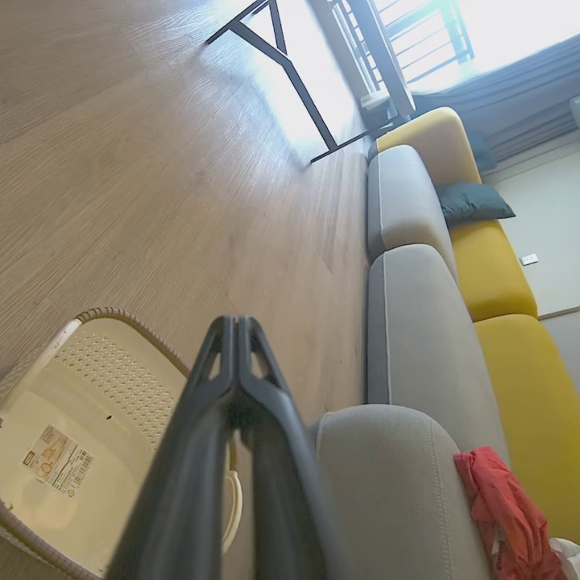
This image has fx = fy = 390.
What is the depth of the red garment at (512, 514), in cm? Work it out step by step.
Real size: about 9.5 cm
Edge pixels: (478, 526), (536, 506)
Size in pixels = sqrt((536 - 478)^2 + (526 - 506)^2) = 61 px
Distance = focal length * real size / size in pixels = 390 * 9.5 / 61 = 60.7 cm
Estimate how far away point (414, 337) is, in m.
1.39
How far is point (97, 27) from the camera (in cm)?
83.2
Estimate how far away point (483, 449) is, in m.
0.70
